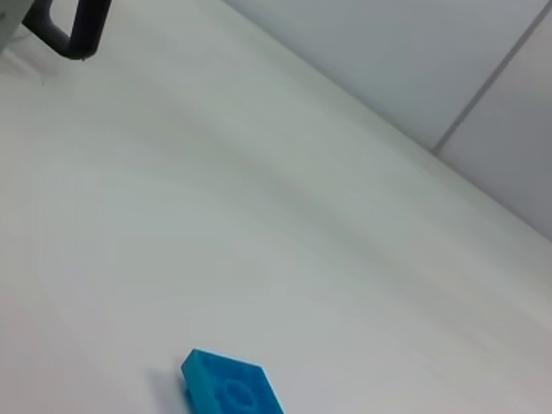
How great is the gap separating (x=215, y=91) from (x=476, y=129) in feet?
1.05

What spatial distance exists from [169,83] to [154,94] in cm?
3.7

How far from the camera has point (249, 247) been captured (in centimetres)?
45.7

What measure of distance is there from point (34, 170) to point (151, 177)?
77 mm

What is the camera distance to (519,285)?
27.02 inches

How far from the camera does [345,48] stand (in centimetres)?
88.5

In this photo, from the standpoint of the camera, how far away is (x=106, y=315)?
334 mm

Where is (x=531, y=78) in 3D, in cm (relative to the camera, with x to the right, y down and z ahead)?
(22.4, -11.4, 84.2)

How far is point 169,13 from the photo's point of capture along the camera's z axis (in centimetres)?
73.9

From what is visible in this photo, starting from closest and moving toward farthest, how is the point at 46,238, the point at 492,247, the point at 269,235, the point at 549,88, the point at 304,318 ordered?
the point at 46,238
the point at 304,318
the point at 269,235
the point at 492,247
the point at 549,88

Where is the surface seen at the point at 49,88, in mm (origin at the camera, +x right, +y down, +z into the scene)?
(-116, -61, 469)

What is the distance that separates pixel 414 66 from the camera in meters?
0.87

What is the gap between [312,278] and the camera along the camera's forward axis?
474 millimetres

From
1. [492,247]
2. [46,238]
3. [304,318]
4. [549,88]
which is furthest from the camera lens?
[549,88]

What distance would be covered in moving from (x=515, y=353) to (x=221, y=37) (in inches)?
14.03

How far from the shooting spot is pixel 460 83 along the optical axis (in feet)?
2.82

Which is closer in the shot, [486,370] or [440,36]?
[486,370]

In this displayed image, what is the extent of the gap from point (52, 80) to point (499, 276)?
351 millimetres

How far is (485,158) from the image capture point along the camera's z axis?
869mm

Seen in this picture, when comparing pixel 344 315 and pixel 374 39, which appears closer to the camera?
pixel 344 315

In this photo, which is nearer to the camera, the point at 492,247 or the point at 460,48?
the point at 492,247

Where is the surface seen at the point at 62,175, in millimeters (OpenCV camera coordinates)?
(-93, -13, 400)

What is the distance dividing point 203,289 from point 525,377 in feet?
0.75
